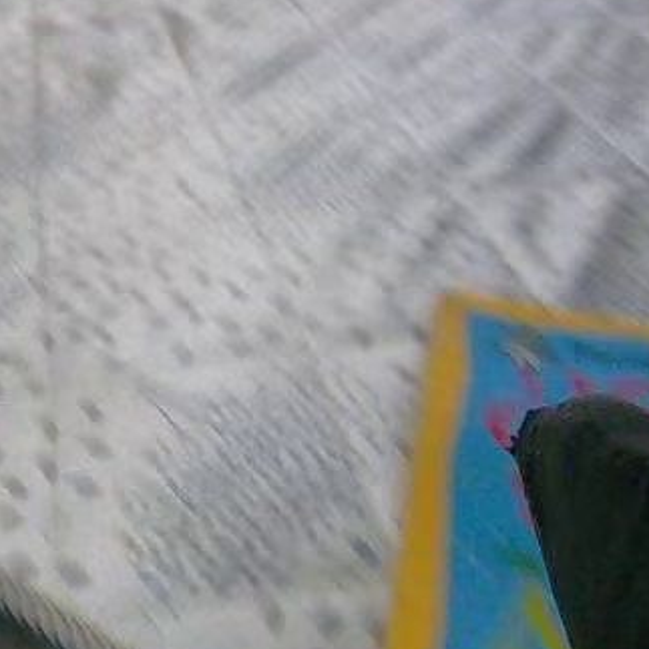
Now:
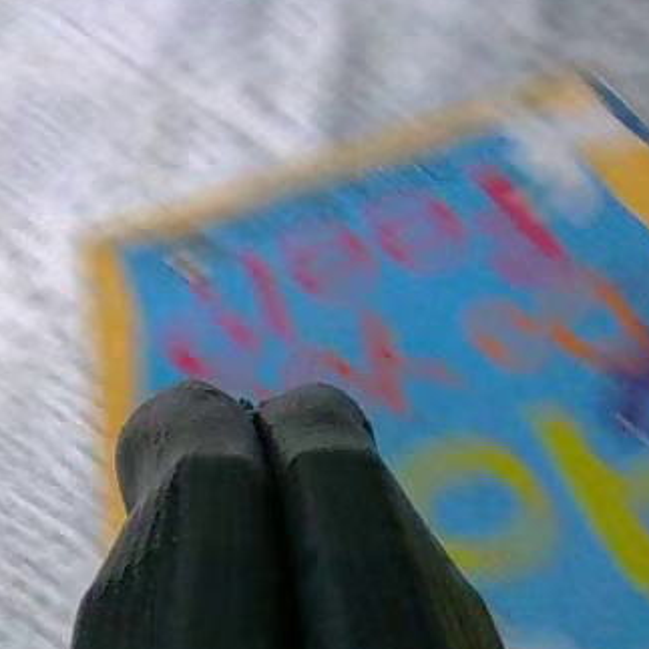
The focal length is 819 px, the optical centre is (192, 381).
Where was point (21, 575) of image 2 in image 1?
[237, 523]
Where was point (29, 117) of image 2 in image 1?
[314, 153]
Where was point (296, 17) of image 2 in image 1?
[575, 178]
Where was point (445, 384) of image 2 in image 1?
hidden
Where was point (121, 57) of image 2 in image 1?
[408, 137]
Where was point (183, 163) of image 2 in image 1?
[445, 253]
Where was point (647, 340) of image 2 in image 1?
out of view
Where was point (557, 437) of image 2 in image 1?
out of view
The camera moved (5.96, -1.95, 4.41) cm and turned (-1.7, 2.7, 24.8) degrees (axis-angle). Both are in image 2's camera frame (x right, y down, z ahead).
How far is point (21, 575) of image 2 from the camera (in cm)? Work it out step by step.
In image 1: (237, 523)
Lens distortion: small
Corrected for the turn = (237, 523) rotated by (1.7, -2.7, -24.8) degrees = (249, 475)
Shift in x = 249 − 21 = 228 px
Pixels from centre = 249 − 192 = 57 px
Depth = (focal length × move right − pixels from centre × move ahead) ÷ shift = (819 × 5.96 − 57 × 4.41) ÷ 228 = (4881.24 − 251.37) ÷ 228 = 4629.87 ÷ 228 = 20.3 cm
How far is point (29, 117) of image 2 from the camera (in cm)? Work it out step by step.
In image 1: (314, 153)
Lens distortion: small
Corrected for the turn = (314, 153) rotated by (1.7, -2.7, -24.8) degrees = (164, 106)
Shift in x = 164 − 29 = 135 px
Pixels from centre = 164 − 192 = -28 px
Depth = (focal length × move right − pixels from centre × move ahead) ÷ shift = (819 × 5.96 − (-28) × 4.41) ÷ 135 = (4881.24 − (-123.48)) ÷ 135 = 5004.72 ÷ 135 = 37.1 cm
